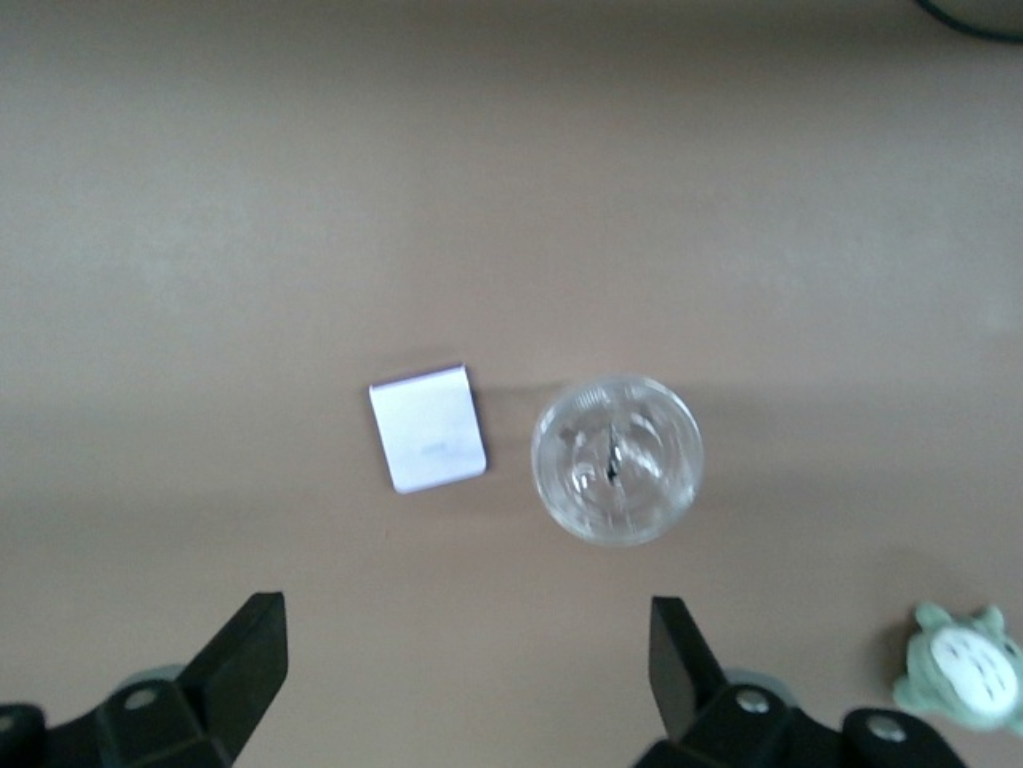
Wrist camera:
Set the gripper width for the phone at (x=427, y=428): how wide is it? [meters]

0.079 meters

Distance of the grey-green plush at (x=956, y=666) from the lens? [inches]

19.0 inches

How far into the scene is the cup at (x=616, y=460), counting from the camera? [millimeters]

358 millimeters

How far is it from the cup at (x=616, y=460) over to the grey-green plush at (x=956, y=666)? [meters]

0.363 meters

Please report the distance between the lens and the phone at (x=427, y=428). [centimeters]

48.3 centimeters

